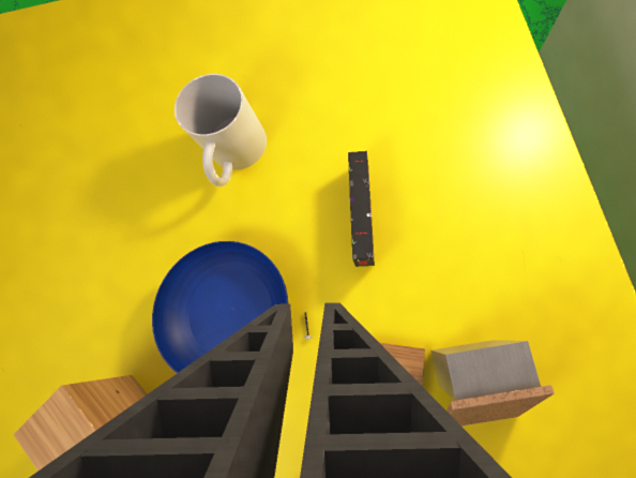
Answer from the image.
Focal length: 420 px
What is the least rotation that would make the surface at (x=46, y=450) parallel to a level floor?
0°
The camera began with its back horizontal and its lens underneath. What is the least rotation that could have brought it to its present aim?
15°
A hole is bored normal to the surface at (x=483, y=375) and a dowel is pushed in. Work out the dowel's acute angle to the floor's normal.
0°
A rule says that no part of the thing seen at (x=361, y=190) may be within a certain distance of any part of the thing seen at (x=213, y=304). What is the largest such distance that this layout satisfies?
7.2 centimetres
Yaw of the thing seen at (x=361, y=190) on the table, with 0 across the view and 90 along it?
89°
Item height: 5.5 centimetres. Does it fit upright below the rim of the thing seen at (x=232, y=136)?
yes
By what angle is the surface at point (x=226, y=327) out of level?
0°
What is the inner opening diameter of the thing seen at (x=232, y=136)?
6.9 centimetres
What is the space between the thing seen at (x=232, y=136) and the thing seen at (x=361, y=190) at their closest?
10.8 centimetres
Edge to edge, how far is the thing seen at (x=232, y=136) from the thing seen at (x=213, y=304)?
5.9 centimetres
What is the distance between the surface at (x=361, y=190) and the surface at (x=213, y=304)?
20.1 centimetres
